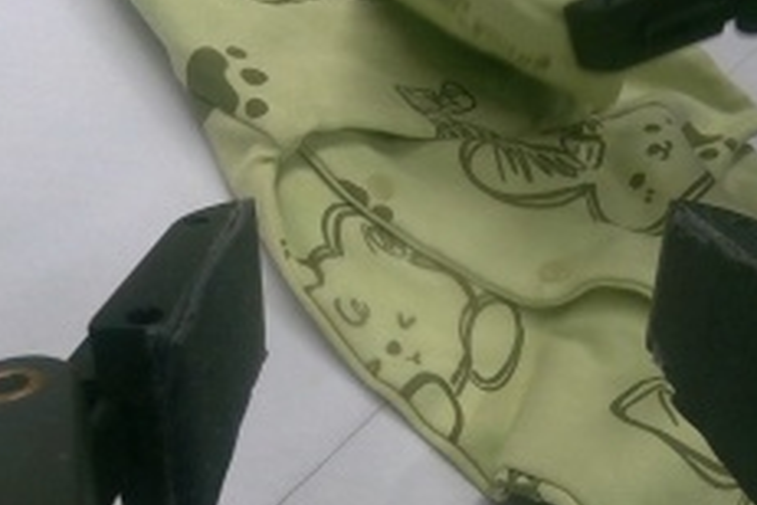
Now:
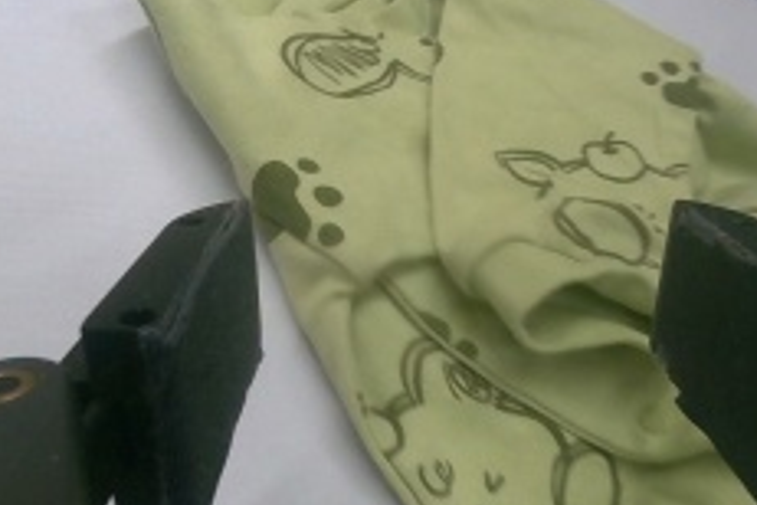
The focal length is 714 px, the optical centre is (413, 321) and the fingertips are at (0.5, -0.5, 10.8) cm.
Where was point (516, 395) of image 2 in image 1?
[429, 254]
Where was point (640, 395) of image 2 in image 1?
[542, 255]
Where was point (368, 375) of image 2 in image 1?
[292, 229]
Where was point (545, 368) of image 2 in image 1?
[457, 233]
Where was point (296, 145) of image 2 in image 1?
[226, 36]
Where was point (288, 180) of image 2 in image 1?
[217, 63]
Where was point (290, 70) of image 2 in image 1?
out of view
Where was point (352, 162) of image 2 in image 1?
[278, 53]
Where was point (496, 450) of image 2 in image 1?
[409, 297]
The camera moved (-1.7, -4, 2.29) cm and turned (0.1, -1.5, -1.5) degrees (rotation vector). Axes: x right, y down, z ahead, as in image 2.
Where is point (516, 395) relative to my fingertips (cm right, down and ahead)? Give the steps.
Same point in image 1: (429, 254)
Lens distortion: small
With the camera's turn undone = (429, 254) rotated by (-0.1, 1.5, 1.5) degrees = (449, 256)
Parallax in y = 256 - 395 = -139 px
Pixels from centre = 256 - 321 = -65 px
Depth = (focal length * move down - pixels from centre * move ahead) / parallax = (714 * (-4) - (-65) * 2.29) / (-139) = (-2856 - (-148.85)) / (-139) = -2707.15 / (-139) = 19.5 cm
Right of the camera = (x - centre x) * depth / focal length = (516 - 413) * 19.5 / 714 = 2.8 cm
Down from the camera = (y - centre y) * depth / focal length = (395 - 321) * 19.5 / 714 = 2.0 cm
From the fingertips = (right, down, depth) - fingertips = (2.8, 2.0, 19.5) - (0.5, -0.5, 10.8) = (2.3, 2.5, 8.7) cm
Is that point where the fingertips would close? no
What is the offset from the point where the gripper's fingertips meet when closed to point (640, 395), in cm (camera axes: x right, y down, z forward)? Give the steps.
Same point in image 1: (542, 255)
Lens distortion: small
With the camera's turn undone = (542, 255) rotated by (-0.1, 1.5, 1.5) degrees = (563, 260)
Parallax in y = 260 - 395 = -135 px
Pixels from centre = 260 - 321 = -61 px
Depth = (focal length * move down - pixels from centre * move ahead) / parallax = (714 * (-4) - (-61) * 2.29) / (-135) = (-2856 - (-139.69)) / (-135) = -2716.31 / (-135) = 20.1 cm
Right of the camera = (x - centre x) * depth / focal length = (640 - 413) * 20.1 / 714 = 6.4 cm
Down from the camera = (y - centre y) * depth / focal length = (395 - 321) * 20.1 / 714 = 2.1 cm
From the fingertips = (right, down, depth) - fingertips = (6.4, 2.1, 20.1) - (0.5, -0.5, 10.8) = (5.9, 2.6, 9.3) cm
Is that point where the fingertips would close? no
